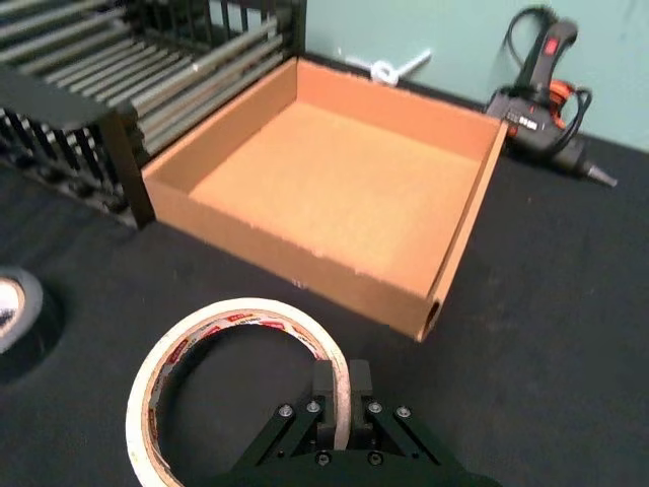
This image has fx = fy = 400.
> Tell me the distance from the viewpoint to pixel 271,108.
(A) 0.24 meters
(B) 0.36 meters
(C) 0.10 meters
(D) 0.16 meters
B
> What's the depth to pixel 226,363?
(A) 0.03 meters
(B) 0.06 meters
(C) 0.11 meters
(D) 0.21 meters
D
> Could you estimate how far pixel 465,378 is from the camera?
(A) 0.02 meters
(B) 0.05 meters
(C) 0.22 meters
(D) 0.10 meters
C
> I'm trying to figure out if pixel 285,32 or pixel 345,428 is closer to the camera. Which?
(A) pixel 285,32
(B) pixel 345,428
B
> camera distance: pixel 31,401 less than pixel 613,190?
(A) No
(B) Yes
B
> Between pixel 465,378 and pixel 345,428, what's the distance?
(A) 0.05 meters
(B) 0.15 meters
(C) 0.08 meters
C
